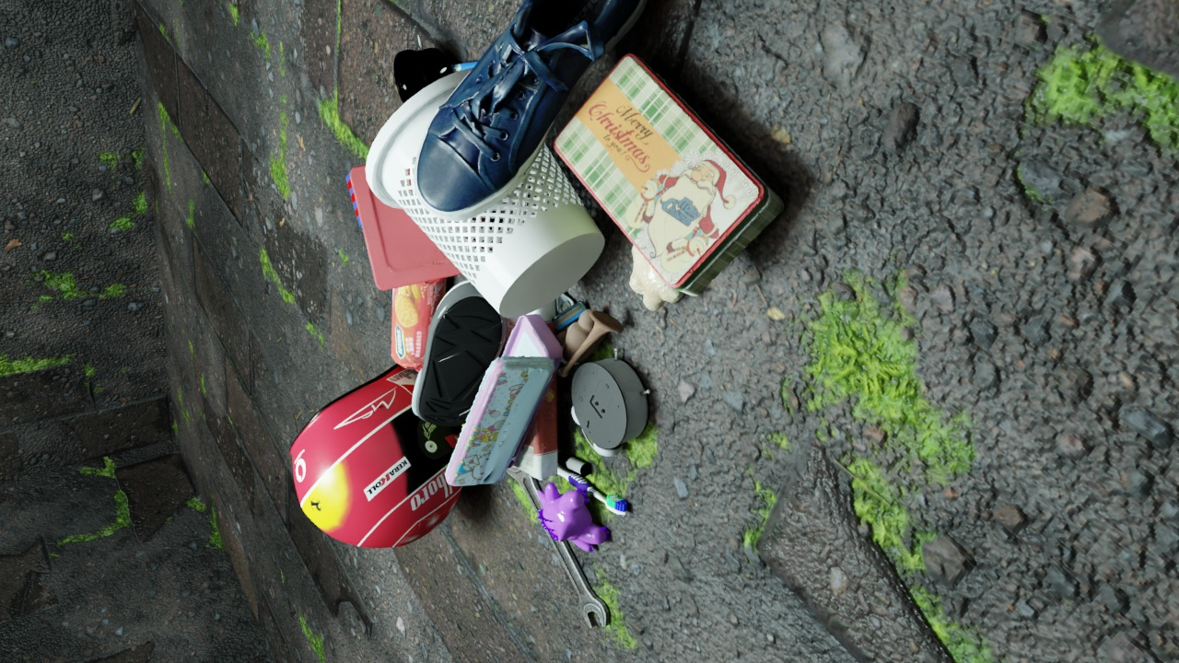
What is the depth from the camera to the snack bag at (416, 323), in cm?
121.1
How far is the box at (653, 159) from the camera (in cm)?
72.9
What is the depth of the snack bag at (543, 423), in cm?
101.6
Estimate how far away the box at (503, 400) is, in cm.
96.0
